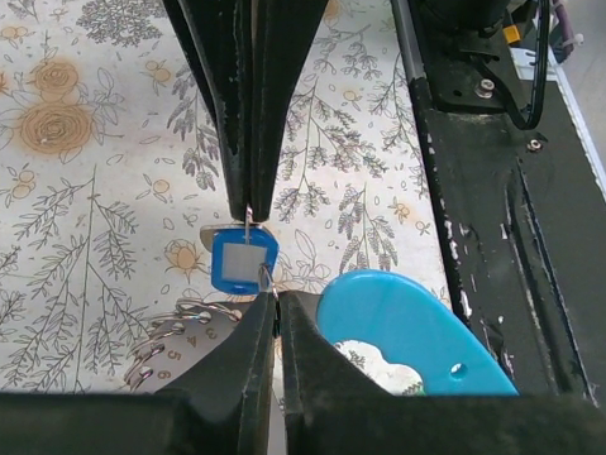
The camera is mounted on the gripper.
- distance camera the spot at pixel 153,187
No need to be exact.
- 29 centimeters.
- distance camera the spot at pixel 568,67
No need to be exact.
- 40 centimeters.
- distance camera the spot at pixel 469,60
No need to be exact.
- 37 centimeters.
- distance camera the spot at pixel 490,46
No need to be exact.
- 38 centimeters.
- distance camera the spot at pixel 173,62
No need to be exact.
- 34 centimeters.
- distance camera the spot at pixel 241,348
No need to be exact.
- 10 centimeters.
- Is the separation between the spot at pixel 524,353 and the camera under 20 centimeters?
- No.
